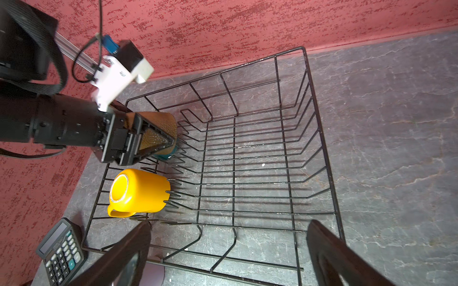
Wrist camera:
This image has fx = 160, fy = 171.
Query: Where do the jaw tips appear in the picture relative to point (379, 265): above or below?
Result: above
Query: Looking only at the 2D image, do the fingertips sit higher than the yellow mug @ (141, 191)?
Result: no
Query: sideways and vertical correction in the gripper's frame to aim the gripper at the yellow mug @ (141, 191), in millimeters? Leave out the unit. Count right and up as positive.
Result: (-169, -137)
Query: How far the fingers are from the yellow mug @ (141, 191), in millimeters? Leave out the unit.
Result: 281
